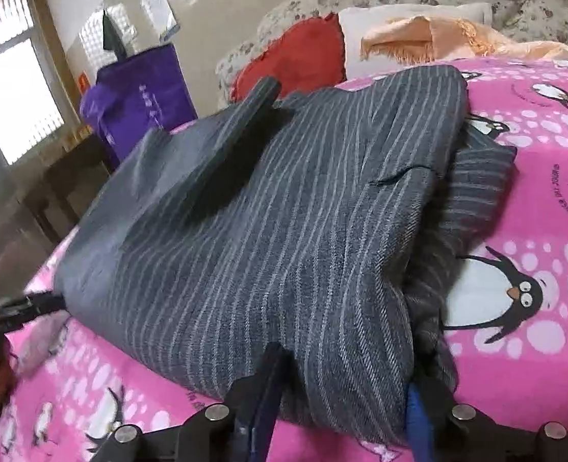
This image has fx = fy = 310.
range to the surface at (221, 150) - 22.9 centimetres
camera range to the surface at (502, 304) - 11.1 centimetres
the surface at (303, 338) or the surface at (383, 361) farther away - the surface at (303, 338)
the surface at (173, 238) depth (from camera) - 19.2 centimetres
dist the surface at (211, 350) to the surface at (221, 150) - 15.2 centimetres
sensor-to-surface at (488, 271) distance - 12.4 centimetres
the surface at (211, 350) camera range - 12.6 centimetres
